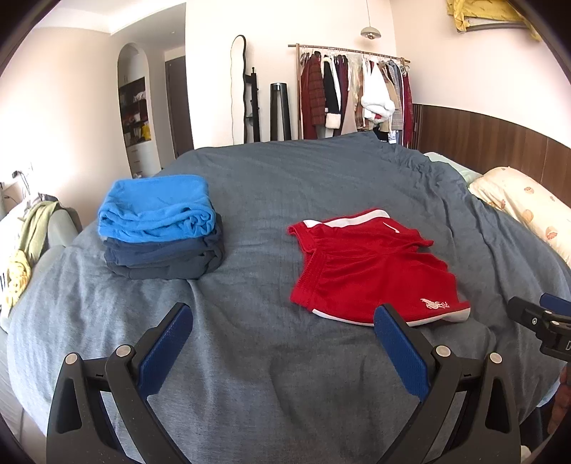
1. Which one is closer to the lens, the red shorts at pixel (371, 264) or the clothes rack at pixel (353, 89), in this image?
The red shorts.
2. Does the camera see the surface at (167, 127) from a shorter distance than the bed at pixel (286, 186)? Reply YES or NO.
NO.
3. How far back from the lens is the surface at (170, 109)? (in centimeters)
282.3 cm.
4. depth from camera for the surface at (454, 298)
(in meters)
0.270 m.
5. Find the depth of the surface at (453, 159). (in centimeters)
108.0 cm.
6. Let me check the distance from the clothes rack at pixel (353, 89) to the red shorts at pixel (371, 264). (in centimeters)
154.7 cm.
